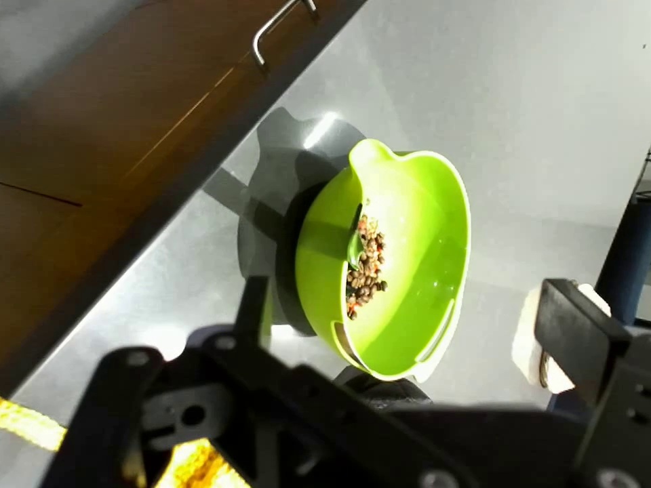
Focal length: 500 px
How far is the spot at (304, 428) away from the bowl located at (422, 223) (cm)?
approx. 41.1 centimeters

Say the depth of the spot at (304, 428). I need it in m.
approx. 0.083 meters

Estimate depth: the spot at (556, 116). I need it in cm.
approx. 84.5 centimeters

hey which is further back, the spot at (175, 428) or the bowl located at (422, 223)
the bowl located at (422, 223)

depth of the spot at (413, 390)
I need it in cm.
approx. 49.7 centimeters

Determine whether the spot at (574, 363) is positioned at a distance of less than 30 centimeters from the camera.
yes

